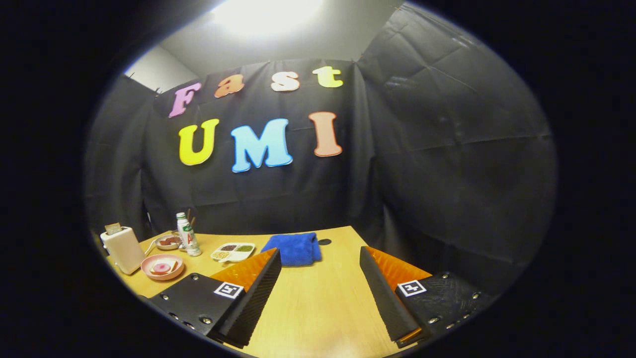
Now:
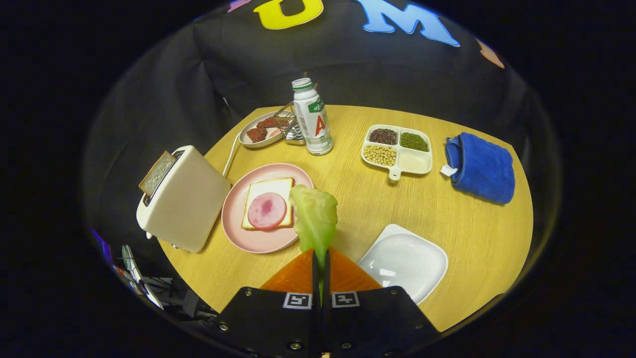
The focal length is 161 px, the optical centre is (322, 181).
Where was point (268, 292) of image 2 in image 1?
on the gripper
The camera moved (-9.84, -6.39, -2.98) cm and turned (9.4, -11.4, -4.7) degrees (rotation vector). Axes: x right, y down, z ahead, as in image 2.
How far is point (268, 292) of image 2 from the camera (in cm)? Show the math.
In image 1: it moves with the camera, so can't triangulate
Depth: about 6.1 cm
